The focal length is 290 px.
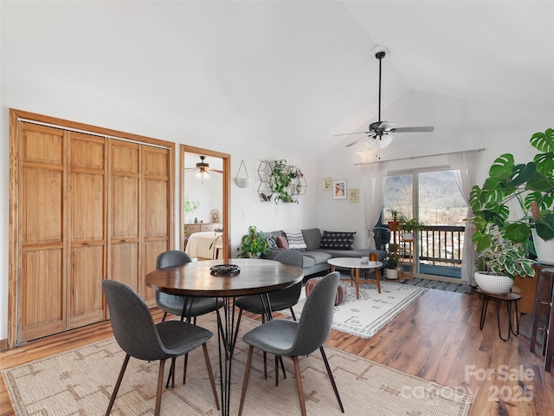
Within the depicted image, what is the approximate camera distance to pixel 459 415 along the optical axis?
169 cm

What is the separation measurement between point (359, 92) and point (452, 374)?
162 inches

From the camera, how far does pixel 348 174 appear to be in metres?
6.17

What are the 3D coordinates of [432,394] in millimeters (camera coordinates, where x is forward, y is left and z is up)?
(1886, -1021, -1225)

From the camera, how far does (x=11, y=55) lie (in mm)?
2430

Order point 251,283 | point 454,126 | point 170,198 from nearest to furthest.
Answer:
point 251,283, point 170,198, point 454,126

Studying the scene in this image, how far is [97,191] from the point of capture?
314 cm

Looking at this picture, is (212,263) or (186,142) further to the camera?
(186,142)

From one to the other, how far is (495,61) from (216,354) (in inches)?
150

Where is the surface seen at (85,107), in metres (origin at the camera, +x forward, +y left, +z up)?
(3.02, 2.02, 1.05)

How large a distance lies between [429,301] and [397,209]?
2109 mm

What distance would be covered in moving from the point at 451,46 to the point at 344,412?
332 cm

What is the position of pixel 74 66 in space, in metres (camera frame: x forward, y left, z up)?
(2.70, 1.90, 1.33)

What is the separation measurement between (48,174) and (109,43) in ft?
4.54

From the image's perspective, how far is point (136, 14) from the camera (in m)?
2.47

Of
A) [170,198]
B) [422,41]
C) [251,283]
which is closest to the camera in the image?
[251,283]

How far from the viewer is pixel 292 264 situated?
266 cm

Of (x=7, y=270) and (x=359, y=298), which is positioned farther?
(x=359, y=298)

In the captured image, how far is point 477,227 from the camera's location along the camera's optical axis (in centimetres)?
382

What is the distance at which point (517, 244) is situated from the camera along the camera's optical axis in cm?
374

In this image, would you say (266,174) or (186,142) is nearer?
(186,142)

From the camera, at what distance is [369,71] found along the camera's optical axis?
429 centimetres

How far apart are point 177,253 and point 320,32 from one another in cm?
290
